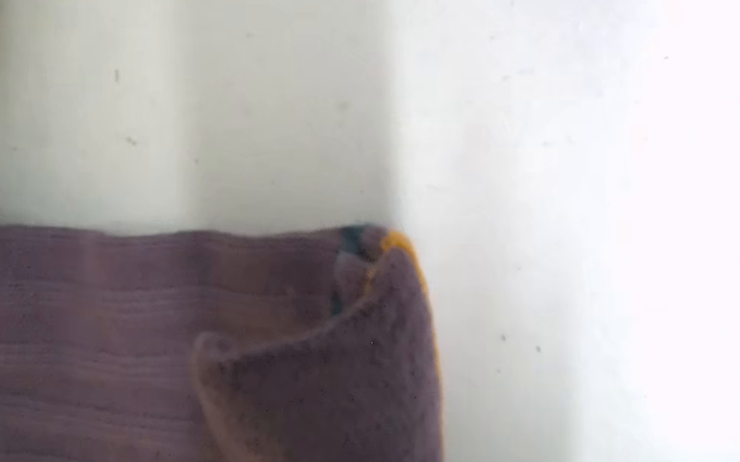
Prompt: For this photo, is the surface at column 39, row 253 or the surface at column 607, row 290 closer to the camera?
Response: The surface at column 607, row 290

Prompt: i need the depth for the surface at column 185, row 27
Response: Around 11.3 cm

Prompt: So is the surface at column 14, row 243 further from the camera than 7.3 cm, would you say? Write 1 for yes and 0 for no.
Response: 1

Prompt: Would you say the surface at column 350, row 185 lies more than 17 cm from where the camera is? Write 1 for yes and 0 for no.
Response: 0

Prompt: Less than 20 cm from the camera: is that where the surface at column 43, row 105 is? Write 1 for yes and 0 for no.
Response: 1

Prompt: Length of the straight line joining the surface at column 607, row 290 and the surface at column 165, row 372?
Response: Around 9.7 cm

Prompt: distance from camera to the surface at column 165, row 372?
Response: Around 11.6 cm

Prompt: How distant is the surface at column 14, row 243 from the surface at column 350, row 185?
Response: Around 8.4 cm

